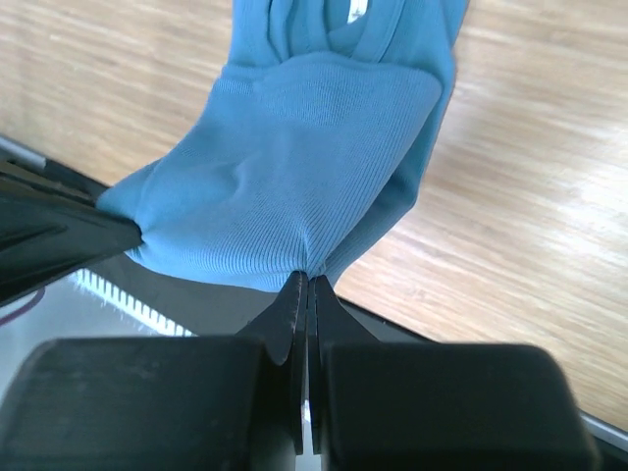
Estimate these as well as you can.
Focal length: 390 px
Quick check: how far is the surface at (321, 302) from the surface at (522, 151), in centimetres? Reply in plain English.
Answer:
From the surface at (321, 302) to the surface at (522, 151) it is 18.4 centimetres.
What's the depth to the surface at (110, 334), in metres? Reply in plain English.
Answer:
From the viewpoint of this photo, the surface at (110, 334) is 0.433 metres away.
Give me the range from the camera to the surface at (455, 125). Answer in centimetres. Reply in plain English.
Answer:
Seen from the camera, the surface at (455, 125) lies at a depth of 23.8 centimetres.
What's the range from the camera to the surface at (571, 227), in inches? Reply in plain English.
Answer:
Along the camera's viewing axis, the surface at (571, 227) is 8.9 inches out.
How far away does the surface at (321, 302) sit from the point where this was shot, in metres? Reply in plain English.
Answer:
From where the picture was taken, the surface at (321, 302) is about 0.107 metres away.
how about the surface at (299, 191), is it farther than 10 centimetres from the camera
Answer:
Yes.
